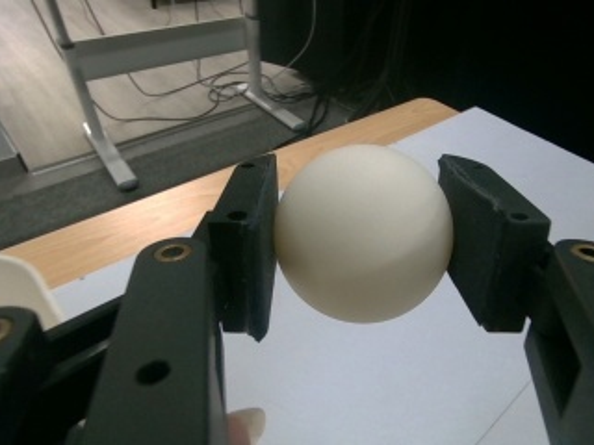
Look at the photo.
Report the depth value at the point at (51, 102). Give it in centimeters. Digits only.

209.5

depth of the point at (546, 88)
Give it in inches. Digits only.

44.5

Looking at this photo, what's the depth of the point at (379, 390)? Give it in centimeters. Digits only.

28.7

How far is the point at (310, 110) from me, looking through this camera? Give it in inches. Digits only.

82.7

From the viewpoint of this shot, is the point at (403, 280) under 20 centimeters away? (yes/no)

Yes.

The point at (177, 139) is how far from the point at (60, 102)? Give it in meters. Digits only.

0.716

